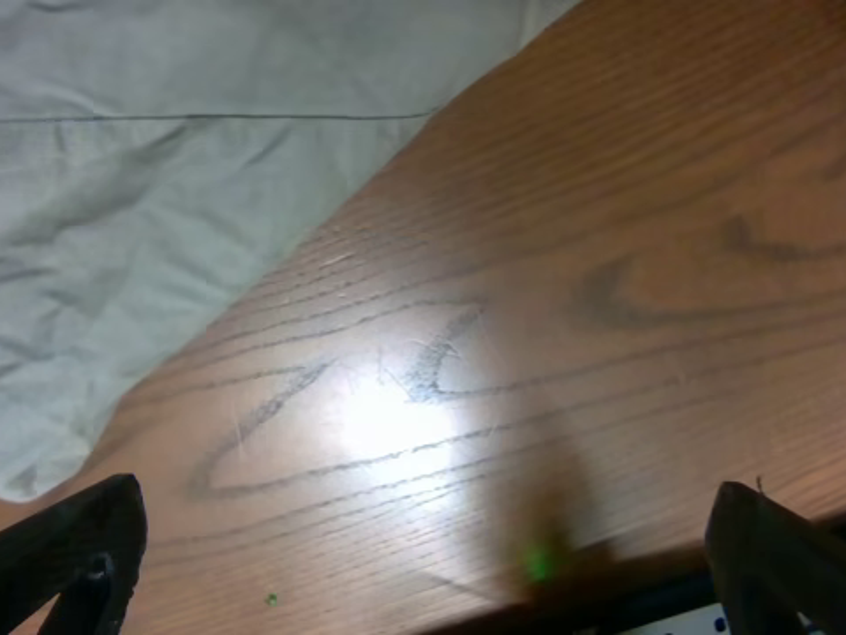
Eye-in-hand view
(1) After going 3.1in forward, am I still short of the cloth at (120, 141)? Reply YES or NO.
Solution: YES
(2) What planar move lines the claw up with the cloth at (120, 141), no forward motion? (Unit: inches)
Solution: 4.4 left, then 1.7 up
